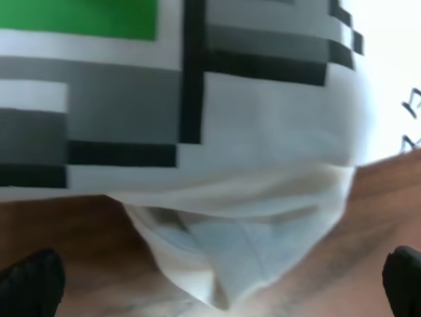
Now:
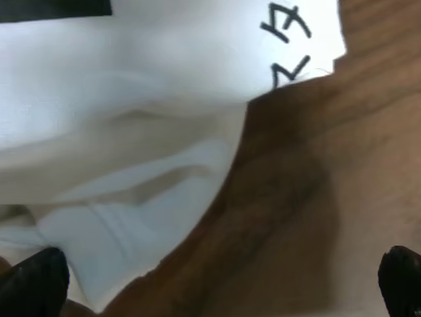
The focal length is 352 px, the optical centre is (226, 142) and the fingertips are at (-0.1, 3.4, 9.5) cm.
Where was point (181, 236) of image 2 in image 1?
[300, 256]
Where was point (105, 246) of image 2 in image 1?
[245, 255]
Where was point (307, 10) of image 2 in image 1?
out of view
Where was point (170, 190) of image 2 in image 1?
[300, 219]
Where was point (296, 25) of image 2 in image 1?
out of view
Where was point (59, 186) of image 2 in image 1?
[223, 204]
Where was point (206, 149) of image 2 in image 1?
[335, 192]
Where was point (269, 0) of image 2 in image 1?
[413, 85]
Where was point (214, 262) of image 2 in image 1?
[306, 279]
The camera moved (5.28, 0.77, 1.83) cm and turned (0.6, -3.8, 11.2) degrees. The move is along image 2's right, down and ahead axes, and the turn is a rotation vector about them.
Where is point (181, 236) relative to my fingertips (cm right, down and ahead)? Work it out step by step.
Same point in image 1: (300, 256)
Lens distortion: small
Without the rotation = (300, 256) rotated by (-0.6, 3.8, -11.2) degrees = (347, 243)
Shift in x = 347 - 181 = 166 px
Pixels from centre = 347 - 226 = 121 px
Depth = (focal length × move right - pixels from centre × move ahead) / shift = (352 × 5.28 - 121 × 1.83) / 166 = (1858.56 - 221.43) / 166 = 1637.13 / 166 = 9.9 cm
Right of the camera = (x - centre x) × depth / focal length = (181 - 226) × 9.9 / 352 = -1.3 cm
Down from the camera = (y - centre y) × depth / focal length = (236 - 142) × 9.9 / 352 = 2.6 cm
From the fingertips = (right, down, depth) - fingertips = (-1.3, 2.6, 9.9) - (-0.1, 3.4, 9.5) = (-1.2, -0.8, 0.4) cm
Between the fingers? maybe
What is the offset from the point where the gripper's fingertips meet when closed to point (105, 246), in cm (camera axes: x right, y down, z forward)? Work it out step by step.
Same point in image 1: (245, 255)
Lens distortion: small
Without the rotation = (245, 255) rotated by (-0.6, 3.8, -11.2) degrees = (291, 252)
Shift in x = 291 - 105 = 186 px
Pixels from centre = 291 - 226 = 65 px
Depth = (focal length × move right - pixels from centre × move ahead) / shift = (352 × 5.28 - 65 × 1.83) / 186 = (1858.56 - 118.95) / 186 = 1739.61 / 186 = 9.4 cm
Right of the camera = (x - centre x) × depth / focal length = (105 - 226) × 9.4 / 352 = -3.2 cm
Down from the camera = (y - centre y) × depth / focal length = (246 - 142) × 9.4 / 352 = 2.8 cm
From the fingertips = (right, down, depth) - fingertips = (-3.2, 2.8, 9.4) - (-0.1, 3.4, 9.5) = (-3.1, -0.6, -0.1) cm
Between the fingers? maybe
